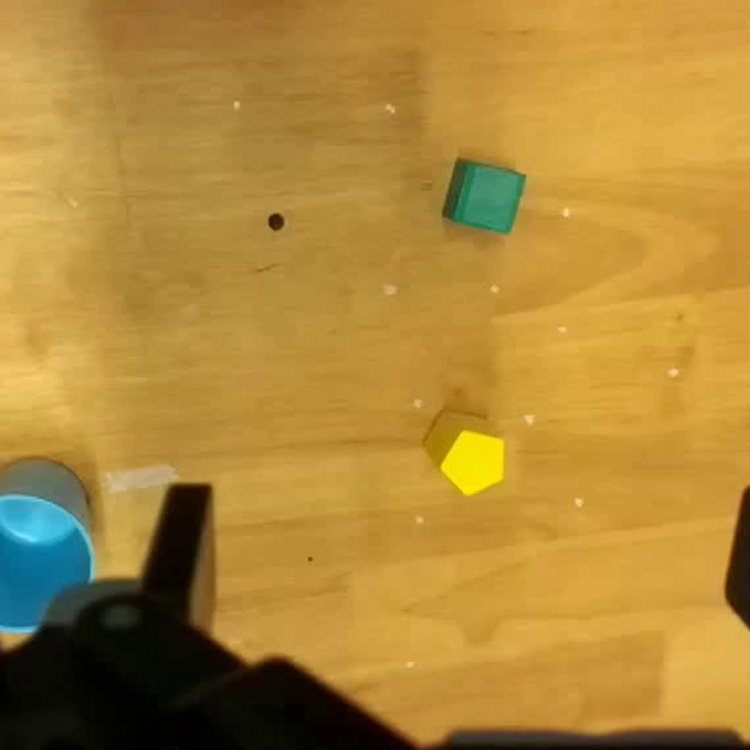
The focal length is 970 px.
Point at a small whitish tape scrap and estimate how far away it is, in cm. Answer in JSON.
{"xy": [132, 482], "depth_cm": 57.1}
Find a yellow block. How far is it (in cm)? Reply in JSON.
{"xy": [466, 449], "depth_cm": 55.9}
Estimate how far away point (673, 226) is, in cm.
56.3
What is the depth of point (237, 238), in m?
0.534
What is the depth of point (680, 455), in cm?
61.1
